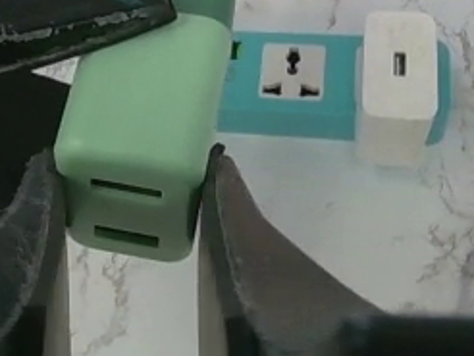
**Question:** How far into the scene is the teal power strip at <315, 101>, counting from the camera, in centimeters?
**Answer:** About 39.4 centimeters.

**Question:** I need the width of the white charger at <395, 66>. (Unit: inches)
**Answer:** About 1.3 inches.

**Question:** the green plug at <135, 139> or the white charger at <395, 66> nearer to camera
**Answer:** The green plug.

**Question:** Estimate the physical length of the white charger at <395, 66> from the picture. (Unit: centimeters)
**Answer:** About 7.6 centimeters.

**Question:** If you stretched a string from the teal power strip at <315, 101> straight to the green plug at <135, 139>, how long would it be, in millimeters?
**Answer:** About 283 millimeters.

